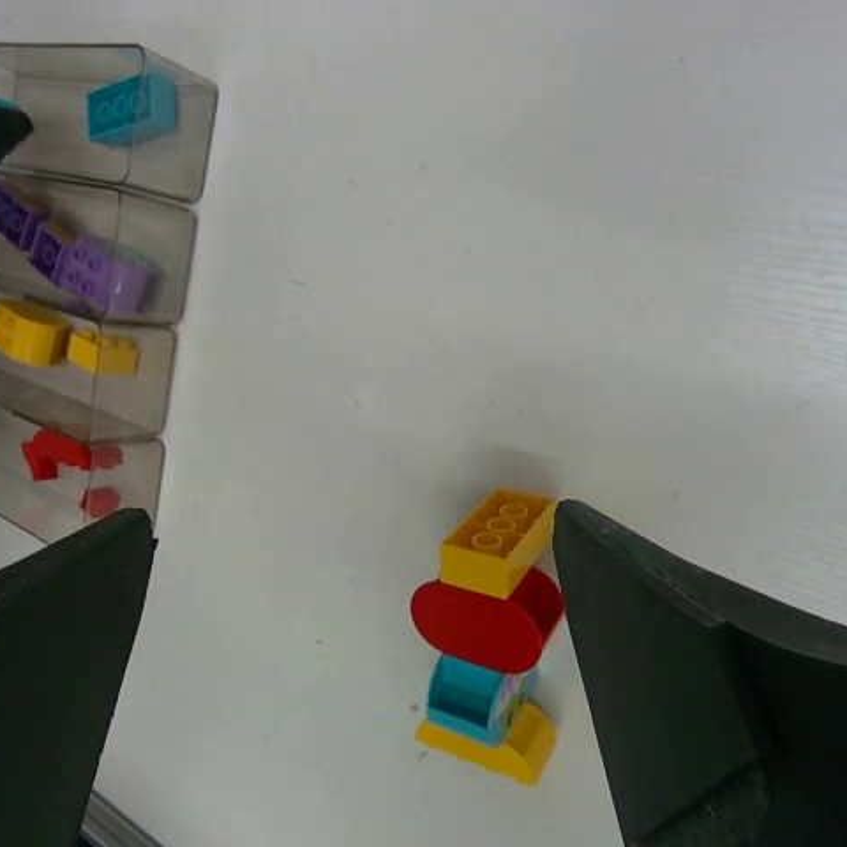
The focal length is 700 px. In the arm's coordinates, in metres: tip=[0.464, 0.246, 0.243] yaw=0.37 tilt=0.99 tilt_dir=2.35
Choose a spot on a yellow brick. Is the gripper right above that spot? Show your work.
Yellow brick: pixel (29, 334)
Where the gripper would land: (598, 468)
Gap right in the image ≈ -0.388 m
Gap up in the image ≈ 0.089 m
Image right, in the arm's axes = (cos(yaw), sin(yaw)) = (cos(0.37), sin(0.37)) = (0.932, 0.362)
Image up, in the arm's axes = (-sin(yaw), cos(yaw)) = (-0.362, 0.932)
Move = gap right * image right + gap up * image up = -0.388 * (0.932, 0.362) + 0.089 * (-0.362, 0.932) = (-0.394, -0.058) m
New position = tip + move = (0.464, 0.246) + (-0.394, -0.058) = (0.070, 0.188) m
Length of the move = sqrt((-0.394)^2 + (-0.058)^2) = 0.398 m
Lined up (within 0.02 m)? 0.398 >= 0.02, so no
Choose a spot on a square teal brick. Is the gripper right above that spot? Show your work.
Square teal brick: pixel (143, 101)
Where the gripper would land: (598, 468)
Gap right in the image ≈ -0.237 m
Gap up in the image ≈ 0.209 m
Image right, in the arm's axes = (cos(yaw), sin(yaw)) = (cos(0.37), sin(0.37)) = (0.932, 0.362)
Image up, in the arm's axes = (-sin(yaw), cos(yaw)) = (-0.362, 0.932)
Move = gap right * image right + gap up * image up = -0.237 * (0.932, 0.362) + 0.209 * (-0.362, 0.932) = (-0.297, 0.109) m
New position = tip + move = (0.464, 0.246) + (-0.297, 0.109) = (0.167, 0.355) m
Length of the move = sqrt((-0.297)^2 + 0.109^2) = 0.316 m
Lined up (within 0.02 m)? 0.316 >= 0.02, so no
